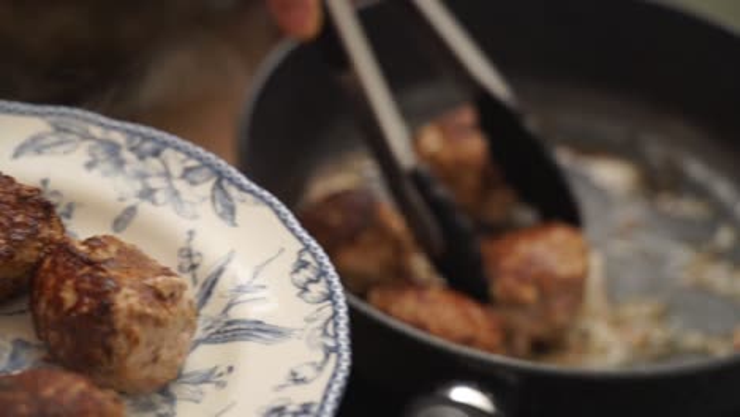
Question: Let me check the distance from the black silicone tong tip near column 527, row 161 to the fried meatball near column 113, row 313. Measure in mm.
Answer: approximately 354 mm

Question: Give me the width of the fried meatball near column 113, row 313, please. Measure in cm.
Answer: approximately 4.7 cm

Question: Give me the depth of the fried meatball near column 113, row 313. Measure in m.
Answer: approximately 0.421 m

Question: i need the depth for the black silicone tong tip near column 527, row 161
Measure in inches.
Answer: approximately 29.2 in

